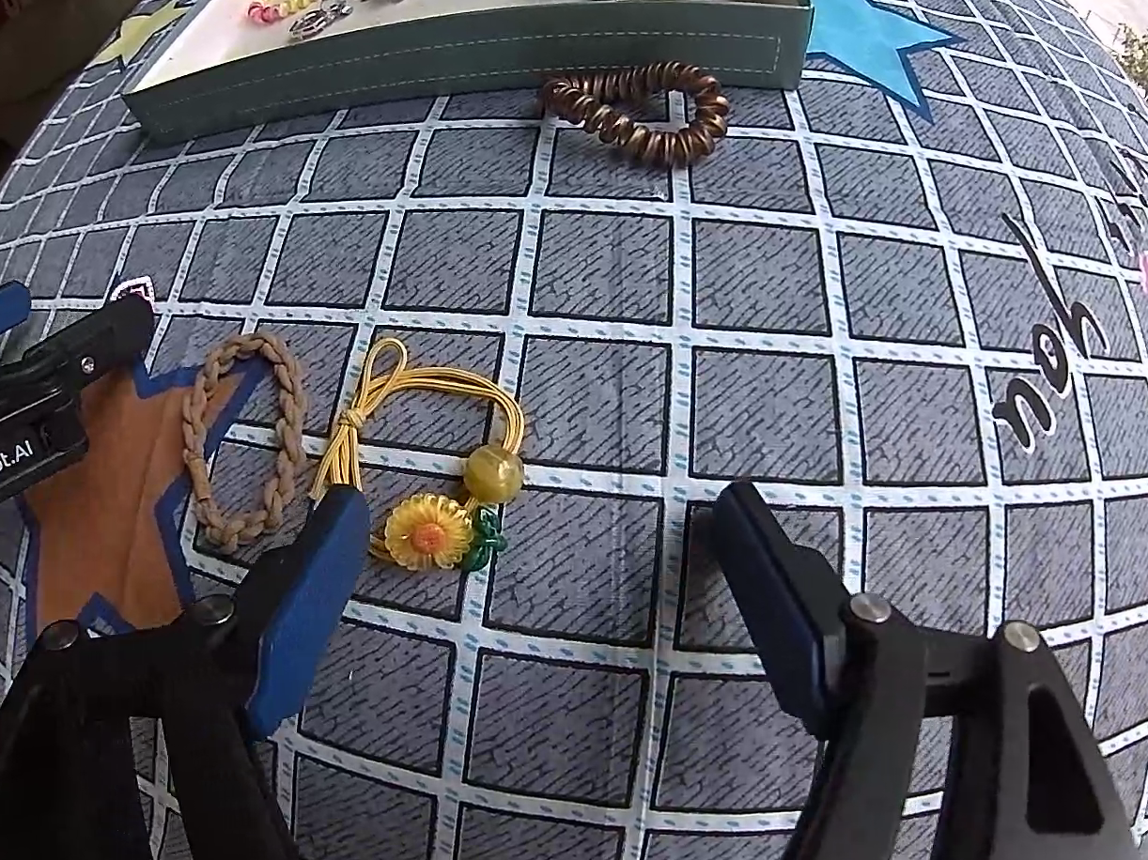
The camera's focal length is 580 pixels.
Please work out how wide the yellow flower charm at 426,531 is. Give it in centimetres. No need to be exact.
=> 2 centimetres
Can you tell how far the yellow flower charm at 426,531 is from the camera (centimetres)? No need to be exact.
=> 12 centimetres
